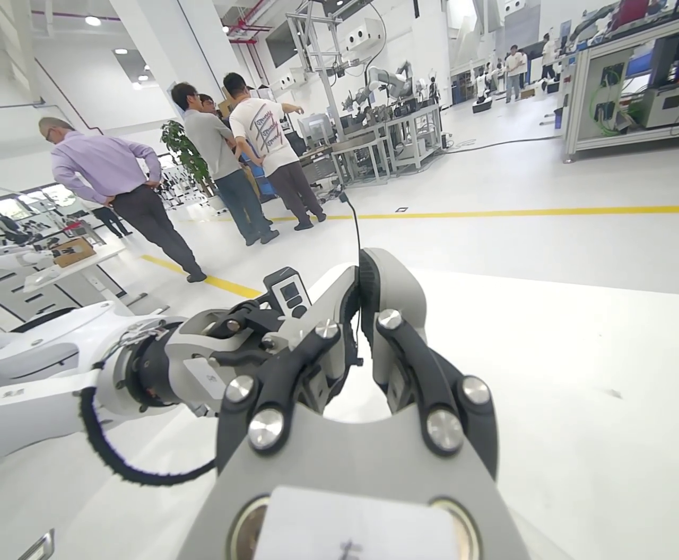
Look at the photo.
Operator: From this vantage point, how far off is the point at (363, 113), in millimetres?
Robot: 3773mm
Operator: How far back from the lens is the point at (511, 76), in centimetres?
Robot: 516.1cm
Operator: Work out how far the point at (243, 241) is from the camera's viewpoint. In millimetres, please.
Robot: 3465mm
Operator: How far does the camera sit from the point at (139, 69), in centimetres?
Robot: 495.2cm
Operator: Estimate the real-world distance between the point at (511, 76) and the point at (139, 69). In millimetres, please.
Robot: 7943mm
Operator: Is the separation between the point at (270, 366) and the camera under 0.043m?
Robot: no
